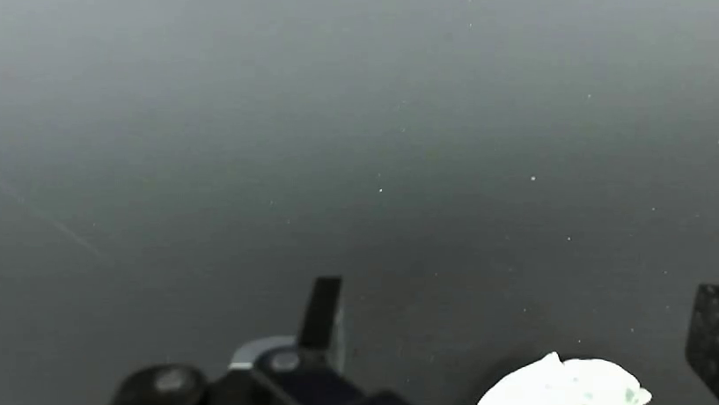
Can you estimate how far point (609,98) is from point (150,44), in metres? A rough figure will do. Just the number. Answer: 0.35
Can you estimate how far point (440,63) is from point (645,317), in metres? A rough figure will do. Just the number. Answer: 0.27
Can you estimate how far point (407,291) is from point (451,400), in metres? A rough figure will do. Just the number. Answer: 0.11
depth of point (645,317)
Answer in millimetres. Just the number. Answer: 529
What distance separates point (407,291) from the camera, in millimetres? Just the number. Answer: 540
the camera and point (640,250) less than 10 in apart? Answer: no
